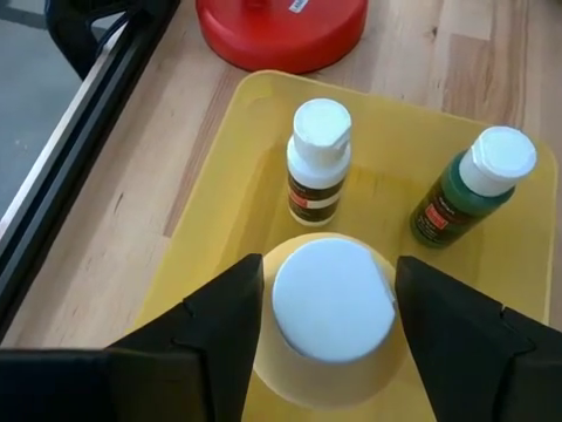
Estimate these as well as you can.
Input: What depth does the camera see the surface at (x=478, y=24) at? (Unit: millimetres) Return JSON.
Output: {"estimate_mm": 327}
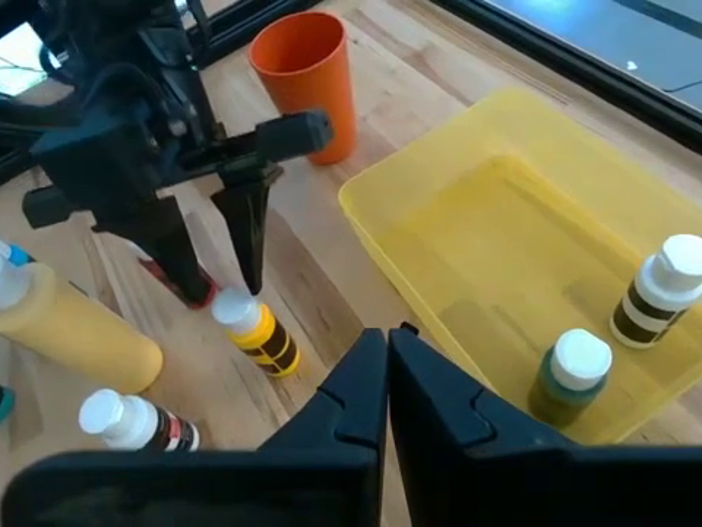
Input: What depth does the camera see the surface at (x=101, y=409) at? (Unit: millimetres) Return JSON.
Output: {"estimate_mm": 282}
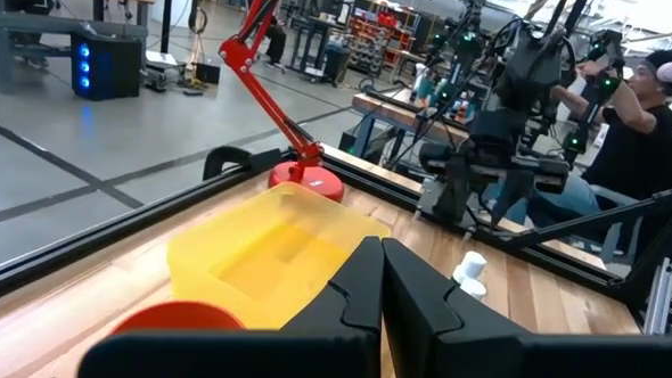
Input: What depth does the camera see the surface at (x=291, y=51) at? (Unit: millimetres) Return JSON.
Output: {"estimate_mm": 4961}
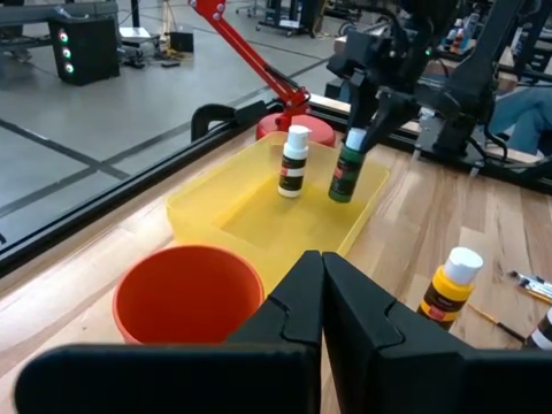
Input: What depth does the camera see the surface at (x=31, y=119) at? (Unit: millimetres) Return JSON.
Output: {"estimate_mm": 2511}
